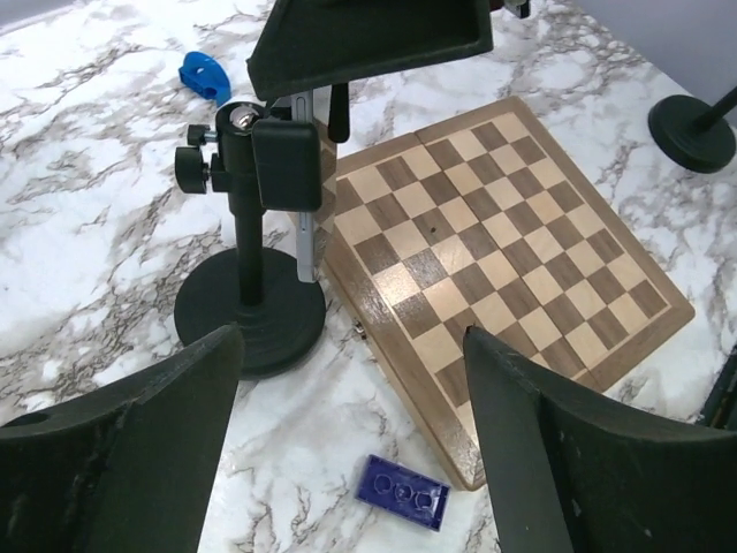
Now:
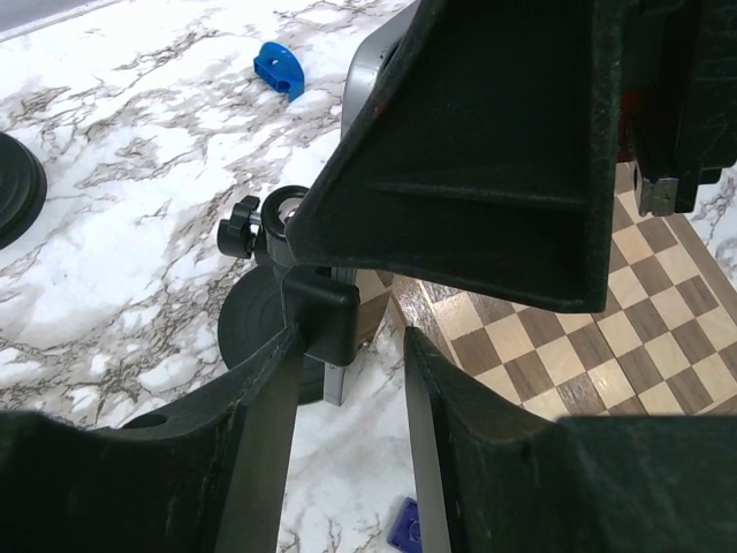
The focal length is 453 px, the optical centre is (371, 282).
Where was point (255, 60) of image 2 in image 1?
[180, 70]
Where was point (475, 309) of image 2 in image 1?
[411, 276]
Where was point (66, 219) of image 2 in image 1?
[2, 234]
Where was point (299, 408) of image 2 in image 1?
[258, 386]
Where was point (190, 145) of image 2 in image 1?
[123, 154]
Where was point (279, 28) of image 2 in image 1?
[200, 40]
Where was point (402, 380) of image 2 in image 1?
[354, 350]
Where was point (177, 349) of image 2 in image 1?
[131, 346]
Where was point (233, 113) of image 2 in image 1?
[163, 121]
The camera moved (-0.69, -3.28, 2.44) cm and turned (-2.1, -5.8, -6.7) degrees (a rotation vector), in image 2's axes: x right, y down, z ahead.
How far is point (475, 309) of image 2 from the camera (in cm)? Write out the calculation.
Match in image 1: (411, 276)
Lens distortion: small
Without the rotation = (411, 276) rotated by (2.1, 5.8, 6.7) degrees = (459, 267)
Shift in y = 267 - 309 = -42 px
Pixels from centre = 267 - 282 = -15 px
Depth = (focal length · move down - pixels from centre · move ahead) / shift = (453 · (-3.28) - (-15) · 2.44) / (-42) = (-1485.84 - (-36.6)) / (-42) = -1449.24 / (-42) = 34.5 cm
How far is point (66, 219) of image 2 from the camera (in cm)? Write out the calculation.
Match in image 1: (2, 234)
Lens distortion: small
Without the rotation = (2, 234) rotated by (2.1, 5.8, 6.7) degrees = (79, 184)
Shift in y = 184 - 219 = -35 px
Pixels from centre = 184 - 282 = -98 px
Depth = (focal length · move down - pixels from centre · move ahead) / shift = (453 · (-3.28) - (-98) · 2.44) / (-35) = (-1485.84 - (-239.12)) / (-35) = -1246.72 / (-35) = 35.6 cm
